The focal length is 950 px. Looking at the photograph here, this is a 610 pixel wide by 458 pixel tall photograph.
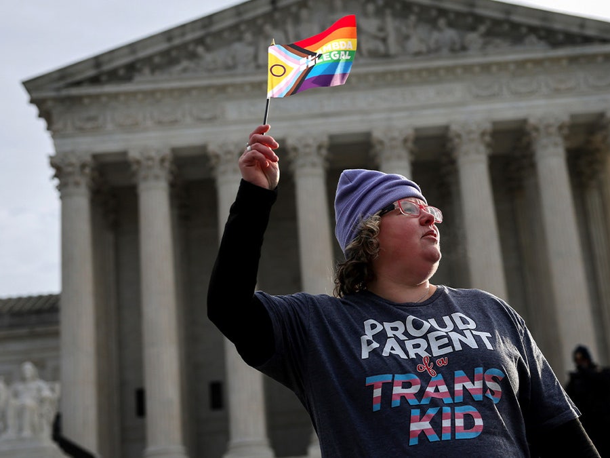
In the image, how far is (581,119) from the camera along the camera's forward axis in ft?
114

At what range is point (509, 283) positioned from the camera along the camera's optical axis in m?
38.8

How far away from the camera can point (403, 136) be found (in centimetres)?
3409

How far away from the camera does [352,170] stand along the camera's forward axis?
3837 millimetres

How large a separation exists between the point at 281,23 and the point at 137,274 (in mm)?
11627

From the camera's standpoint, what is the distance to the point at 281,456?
123 feet

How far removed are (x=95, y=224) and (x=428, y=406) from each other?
35095 mm

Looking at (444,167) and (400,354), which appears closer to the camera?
(400,354)

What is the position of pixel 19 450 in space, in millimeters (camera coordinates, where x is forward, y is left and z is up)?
(28484, 8458, -6579)

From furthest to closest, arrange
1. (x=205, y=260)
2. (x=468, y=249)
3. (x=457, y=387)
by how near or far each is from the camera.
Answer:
1. (x=205, y=260)
2. (x=468, y=249)
3. (x=457, y=387)

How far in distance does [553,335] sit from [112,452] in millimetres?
17114

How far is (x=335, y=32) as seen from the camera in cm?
506

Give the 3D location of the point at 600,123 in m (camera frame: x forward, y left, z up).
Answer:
(34.78, -10.84, 3.88)

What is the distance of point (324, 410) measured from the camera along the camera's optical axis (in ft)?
10.6

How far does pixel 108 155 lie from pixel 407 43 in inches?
462

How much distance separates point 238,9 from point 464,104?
29.8 ft

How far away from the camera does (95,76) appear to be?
35109mm

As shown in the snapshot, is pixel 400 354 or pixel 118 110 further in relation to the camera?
pixel 118 110

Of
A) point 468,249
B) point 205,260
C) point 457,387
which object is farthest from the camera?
point 205,260

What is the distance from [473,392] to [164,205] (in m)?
31.6

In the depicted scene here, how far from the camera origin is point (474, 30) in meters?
35.4

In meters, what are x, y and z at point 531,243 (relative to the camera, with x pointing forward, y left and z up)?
(38.44, -9.16, -0.58)

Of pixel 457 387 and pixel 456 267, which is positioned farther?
pixel 456 267
